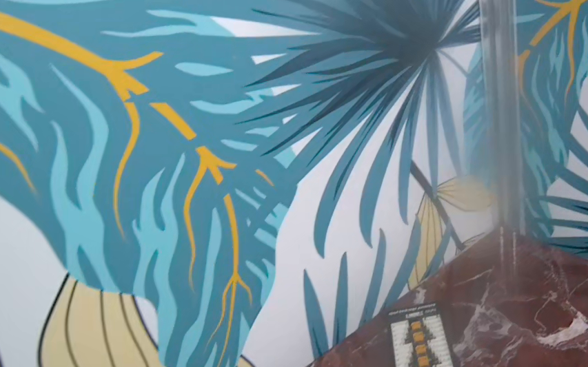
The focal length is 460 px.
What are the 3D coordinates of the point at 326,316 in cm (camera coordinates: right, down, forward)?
(4.3, 15.1, 56.0)

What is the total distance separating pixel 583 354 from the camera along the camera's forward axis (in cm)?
42.0

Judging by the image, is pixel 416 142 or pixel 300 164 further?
pixel 416 142

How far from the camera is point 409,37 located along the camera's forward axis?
546mm

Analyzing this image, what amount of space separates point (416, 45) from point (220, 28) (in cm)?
23.9

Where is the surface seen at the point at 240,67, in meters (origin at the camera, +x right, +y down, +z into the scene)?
(-0.042, -0.099, 0.457)

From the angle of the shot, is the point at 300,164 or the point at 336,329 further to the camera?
the point at 336,329

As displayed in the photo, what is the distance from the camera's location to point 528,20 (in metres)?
0.565

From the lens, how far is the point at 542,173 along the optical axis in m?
0.626

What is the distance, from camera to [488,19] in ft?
1.936

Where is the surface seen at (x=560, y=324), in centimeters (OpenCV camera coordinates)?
(30.0, 15.0, 46.2)

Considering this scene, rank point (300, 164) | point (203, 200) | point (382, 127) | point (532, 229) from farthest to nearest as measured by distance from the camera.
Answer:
point (532, 229) > point (382, 127) > point (300, 164) > point (203, 200)

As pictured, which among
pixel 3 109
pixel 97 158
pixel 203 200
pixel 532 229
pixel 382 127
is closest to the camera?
pixel 3 109

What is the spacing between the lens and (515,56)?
59.7 centimetres

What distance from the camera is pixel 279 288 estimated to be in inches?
20.46

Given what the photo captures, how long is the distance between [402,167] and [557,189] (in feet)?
0.809

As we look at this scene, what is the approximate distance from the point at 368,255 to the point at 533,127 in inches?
11.78

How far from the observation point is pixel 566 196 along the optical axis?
603 mm

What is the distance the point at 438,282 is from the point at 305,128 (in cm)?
26.7

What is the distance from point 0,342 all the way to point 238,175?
21.4cm

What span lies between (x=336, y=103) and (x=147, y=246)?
0.227 m

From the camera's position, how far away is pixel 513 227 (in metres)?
0.692
